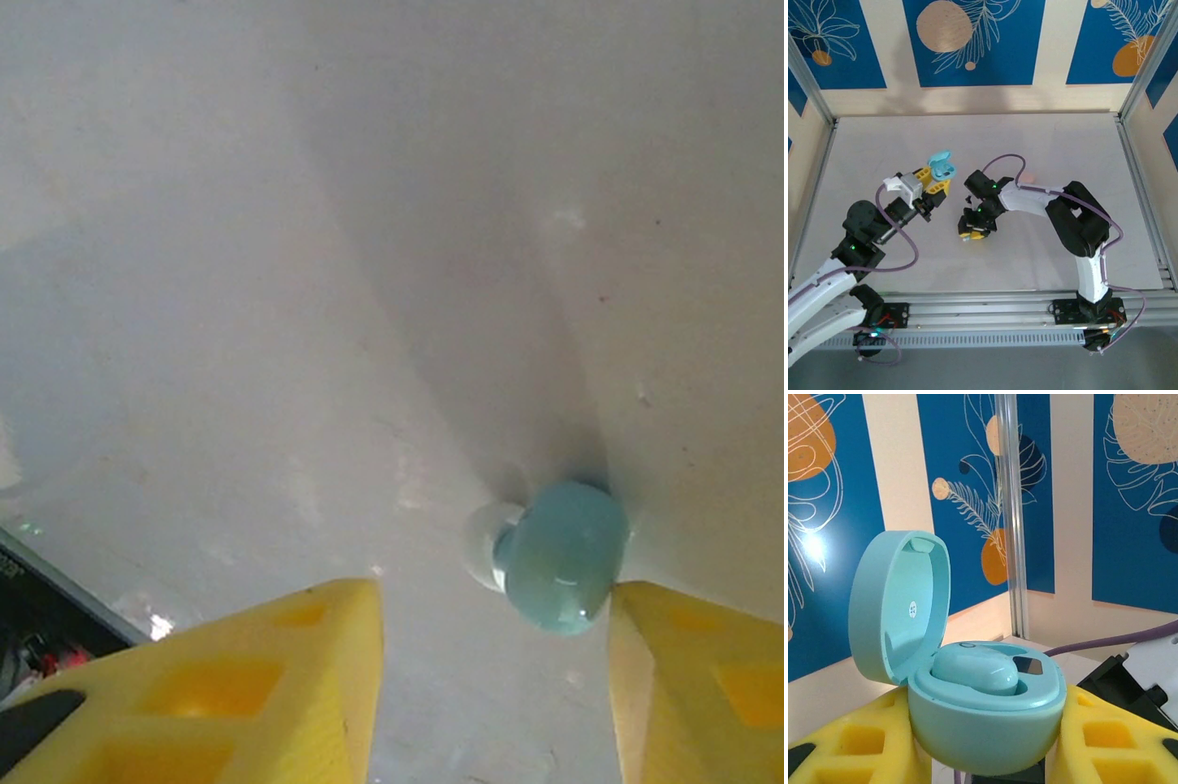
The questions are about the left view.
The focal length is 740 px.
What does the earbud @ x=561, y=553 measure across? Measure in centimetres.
I'd put it at 1.8 centimetres.
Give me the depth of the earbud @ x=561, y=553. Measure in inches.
About 3.5 inches.
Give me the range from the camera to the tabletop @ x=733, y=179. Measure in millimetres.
Estimated at 64 millimetres.
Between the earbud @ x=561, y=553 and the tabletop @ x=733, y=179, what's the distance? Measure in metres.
roughly 0.049 metres
